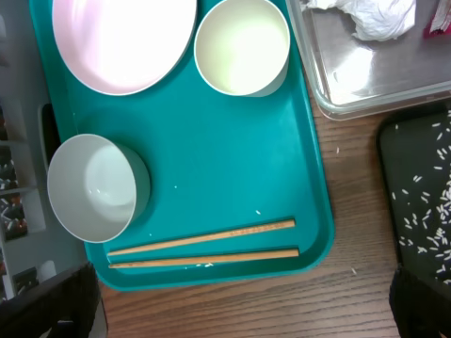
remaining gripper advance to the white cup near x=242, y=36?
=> 0.190 m
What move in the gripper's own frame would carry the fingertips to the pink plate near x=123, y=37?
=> 0.141 m to the left / 0.062 m up / 0.312 m forward
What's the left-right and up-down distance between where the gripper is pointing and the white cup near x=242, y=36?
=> 0.002 m to the left / 0.065 m up
